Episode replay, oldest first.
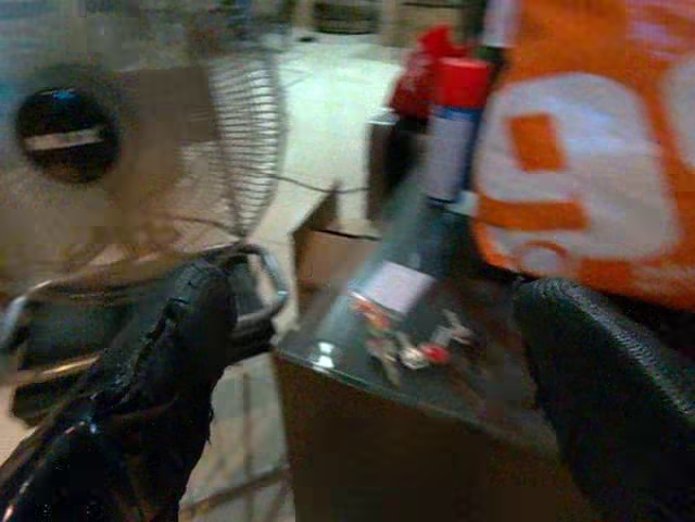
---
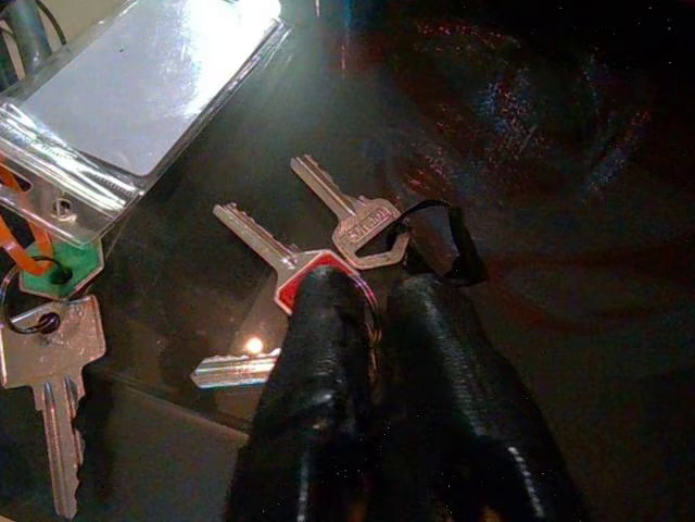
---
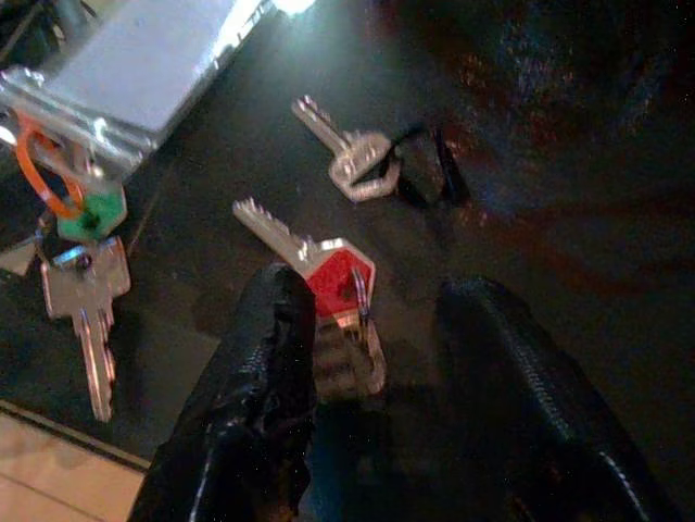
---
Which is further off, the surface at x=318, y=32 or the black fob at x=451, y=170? the surface at x=318, y=32
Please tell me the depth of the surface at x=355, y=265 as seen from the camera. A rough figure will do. about 12 cm
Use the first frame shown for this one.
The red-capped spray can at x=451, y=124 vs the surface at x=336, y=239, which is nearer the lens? the red-capped spray can at x=451, y=124
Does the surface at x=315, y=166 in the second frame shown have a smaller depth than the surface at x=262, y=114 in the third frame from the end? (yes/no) yes
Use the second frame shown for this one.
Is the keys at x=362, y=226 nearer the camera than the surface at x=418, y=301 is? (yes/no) no
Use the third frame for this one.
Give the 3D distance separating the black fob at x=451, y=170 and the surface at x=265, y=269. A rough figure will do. about 6 cm
